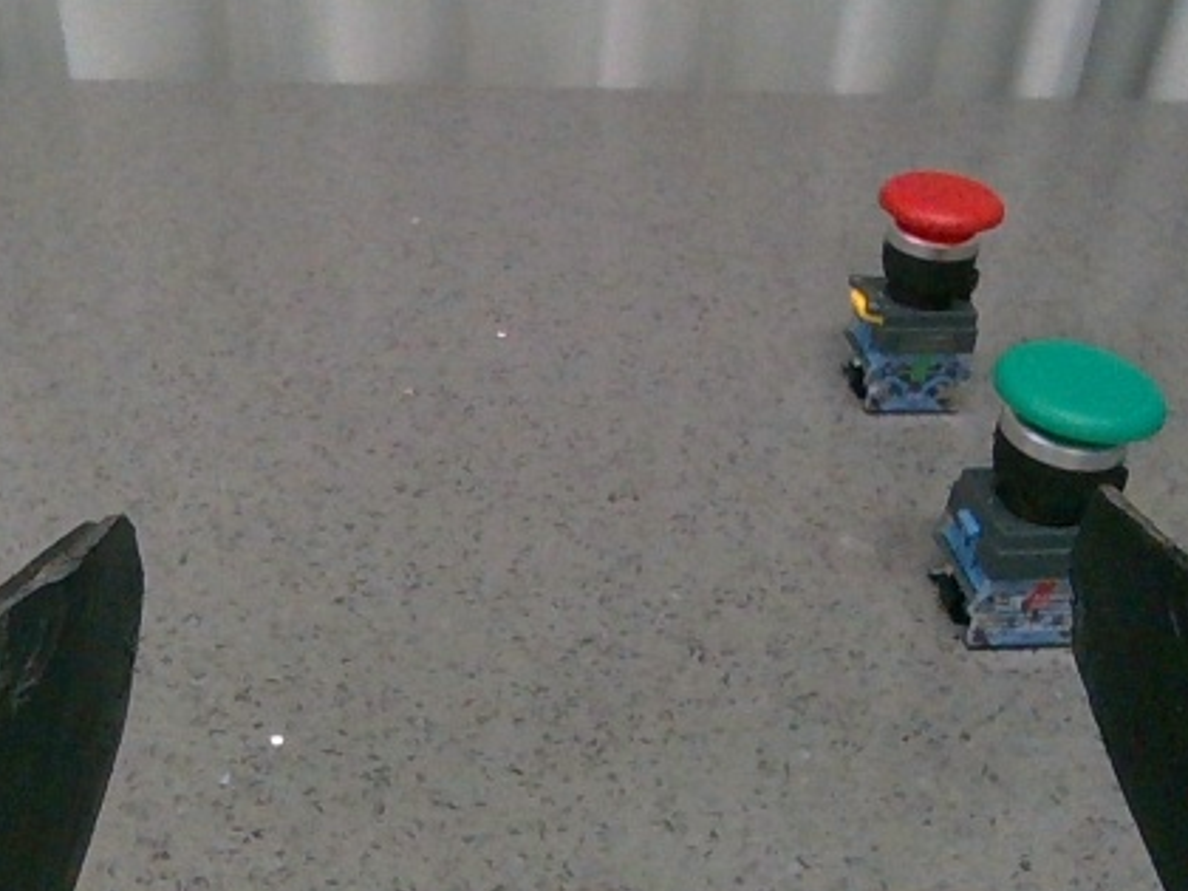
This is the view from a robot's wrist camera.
What gripper opening do I need for the red-capped button @ [940, 205]?
1. 2 cm 2. 4 cm 3. 1 cm 4. 6 cm
2
What's the z-distance of the green button @ [1070, 388] from the camera?
1. 13 cm 2. 26 cm 3. 19 cm
2
the depth at the red-capped button @ [940, 205]?
1. 68 cm 2. 35 cm
2
